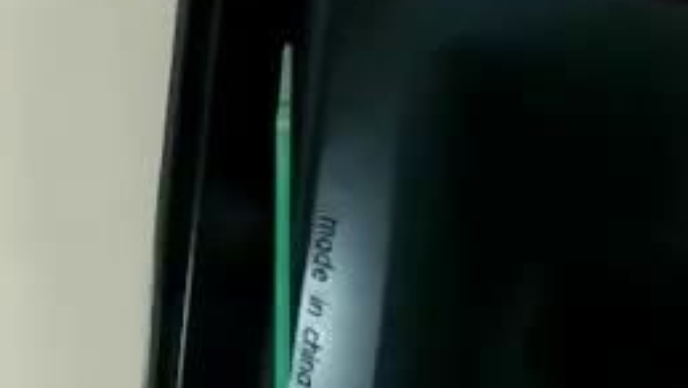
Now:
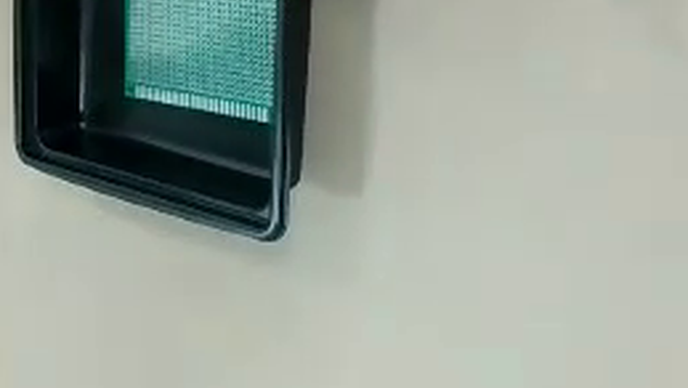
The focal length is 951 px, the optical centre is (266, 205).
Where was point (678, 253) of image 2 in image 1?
out of view
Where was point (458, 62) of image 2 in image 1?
out of view
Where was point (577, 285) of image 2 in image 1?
out of view
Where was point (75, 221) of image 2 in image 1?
out of view
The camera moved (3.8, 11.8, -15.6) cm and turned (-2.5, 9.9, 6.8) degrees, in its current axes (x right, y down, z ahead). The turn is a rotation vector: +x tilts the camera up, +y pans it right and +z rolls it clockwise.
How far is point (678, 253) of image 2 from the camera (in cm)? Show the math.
Match in image 1: out of view, so can't triangulate
Depth by eye ≈ 26.6 cm
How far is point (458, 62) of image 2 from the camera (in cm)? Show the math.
Match in image 1: out of view, so can't triangulate
Depth by eye ≈ 29.7 cm
